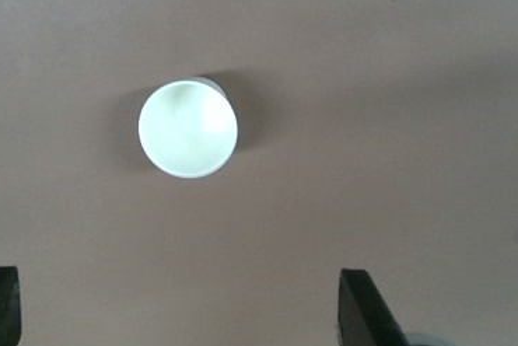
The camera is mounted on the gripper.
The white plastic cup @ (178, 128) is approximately 8.2 centimeters in width.
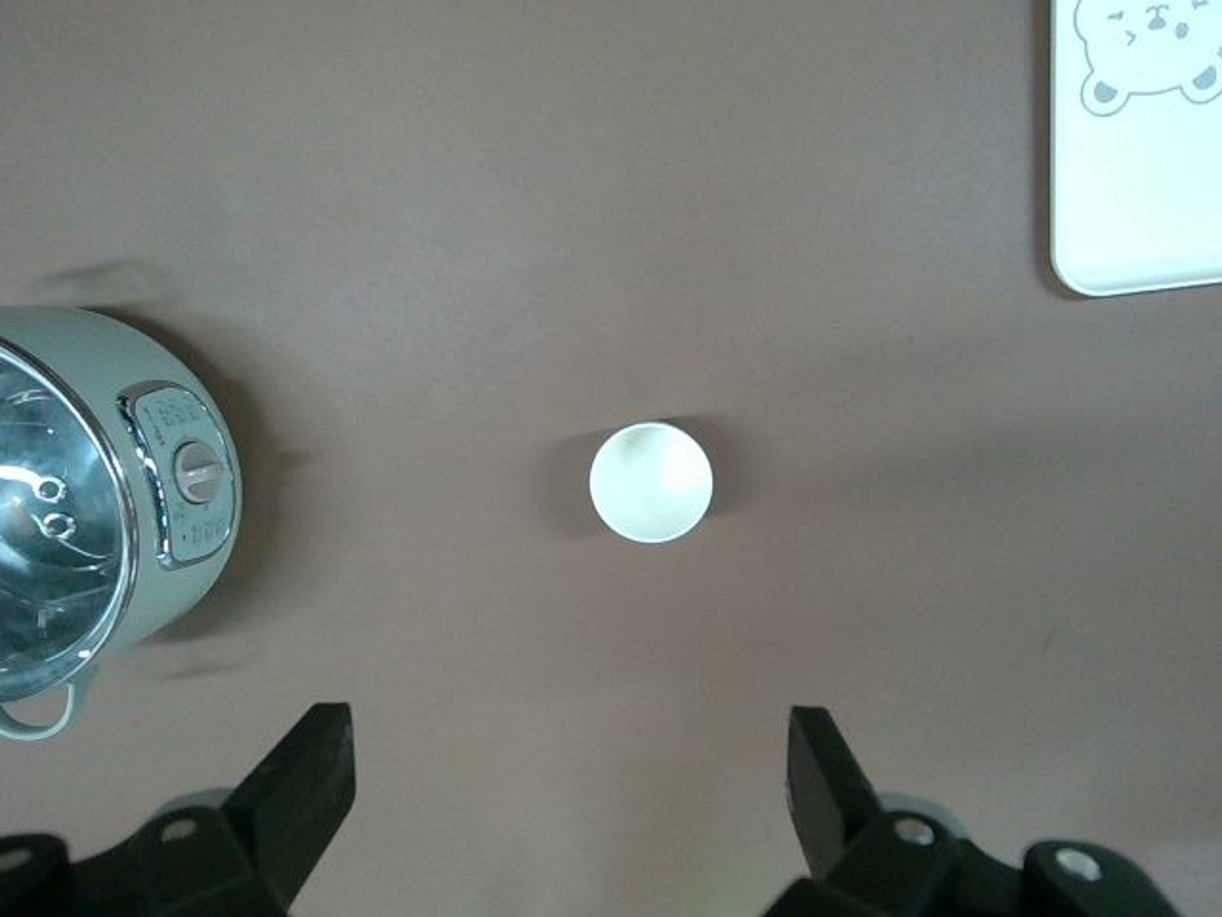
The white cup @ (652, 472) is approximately 8.2 centimeters in width.
